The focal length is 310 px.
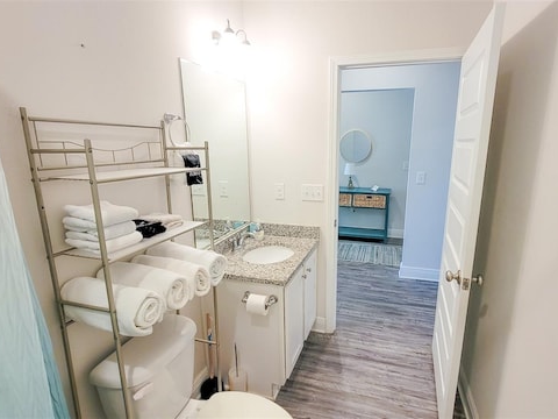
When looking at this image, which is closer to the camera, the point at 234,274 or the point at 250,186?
the point at 234,274

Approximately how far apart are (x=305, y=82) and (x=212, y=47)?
2.10 feet

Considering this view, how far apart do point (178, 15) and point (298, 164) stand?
3.76ft

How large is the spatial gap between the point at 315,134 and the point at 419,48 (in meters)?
0.84

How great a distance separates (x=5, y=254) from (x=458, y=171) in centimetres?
185

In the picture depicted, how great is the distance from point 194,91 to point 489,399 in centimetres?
218

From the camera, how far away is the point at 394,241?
184 inches

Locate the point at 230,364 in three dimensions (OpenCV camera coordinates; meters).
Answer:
(-0.29, 0.97, 1.97)

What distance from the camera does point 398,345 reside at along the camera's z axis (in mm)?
2331

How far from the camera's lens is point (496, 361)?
1.35 meters

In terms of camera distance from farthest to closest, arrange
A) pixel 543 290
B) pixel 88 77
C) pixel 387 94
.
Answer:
pixel 387 94, pixel 88 77, pixel 543 290

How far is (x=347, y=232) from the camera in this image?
15.9 ft

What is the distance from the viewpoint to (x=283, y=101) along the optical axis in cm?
222

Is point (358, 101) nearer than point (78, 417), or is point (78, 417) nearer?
point (78, 417)

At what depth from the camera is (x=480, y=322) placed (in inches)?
63.3

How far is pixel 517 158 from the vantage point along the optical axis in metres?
1.24

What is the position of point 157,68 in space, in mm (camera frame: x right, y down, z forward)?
(-562, -662, 1500)

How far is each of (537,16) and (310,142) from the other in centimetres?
136

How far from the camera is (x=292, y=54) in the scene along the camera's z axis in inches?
84.1

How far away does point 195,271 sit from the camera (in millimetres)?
1245

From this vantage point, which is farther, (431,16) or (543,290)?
(431,16)

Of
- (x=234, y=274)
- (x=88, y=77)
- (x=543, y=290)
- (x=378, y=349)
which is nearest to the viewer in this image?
(x=543, y=290)

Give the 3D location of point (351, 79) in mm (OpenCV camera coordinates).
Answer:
(918, -1617, 3799)
